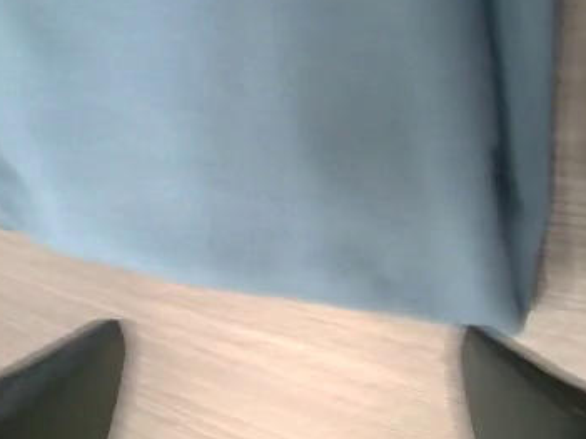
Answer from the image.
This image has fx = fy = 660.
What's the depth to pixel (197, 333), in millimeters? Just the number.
290
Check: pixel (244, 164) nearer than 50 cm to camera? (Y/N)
Y
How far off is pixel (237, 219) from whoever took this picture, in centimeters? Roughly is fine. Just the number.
23
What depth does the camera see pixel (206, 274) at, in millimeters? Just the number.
250
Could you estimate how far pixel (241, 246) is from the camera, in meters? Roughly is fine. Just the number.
0.23
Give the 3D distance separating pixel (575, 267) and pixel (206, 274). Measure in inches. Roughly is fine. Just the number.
5
